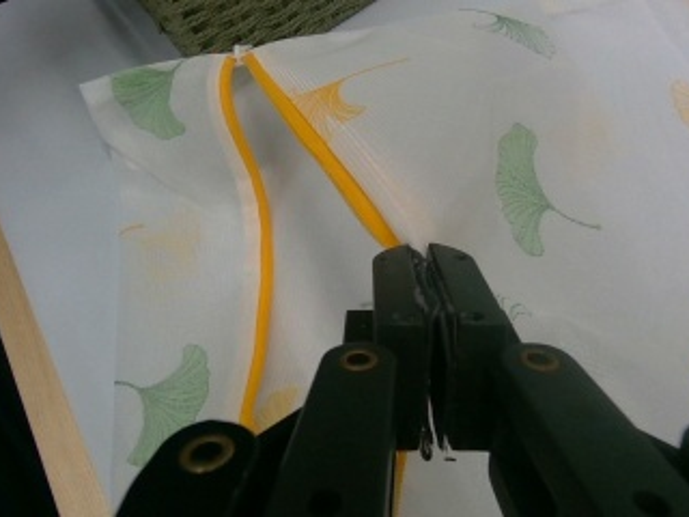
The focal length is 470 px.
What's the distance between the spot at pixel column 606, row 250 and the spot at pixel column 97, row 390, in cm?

25.4 centimeters

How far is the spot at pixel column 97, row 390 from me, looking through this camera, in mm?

238 millimeters

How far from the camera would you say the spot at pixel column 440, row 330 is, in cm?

8.4 centimeters

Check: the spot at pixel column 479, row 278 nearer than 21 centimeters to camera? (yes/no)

yes

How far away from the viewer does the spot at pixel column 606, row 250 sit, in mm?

211 millimeters

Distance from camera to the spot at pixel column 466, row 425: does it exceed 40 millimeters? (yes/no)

yes

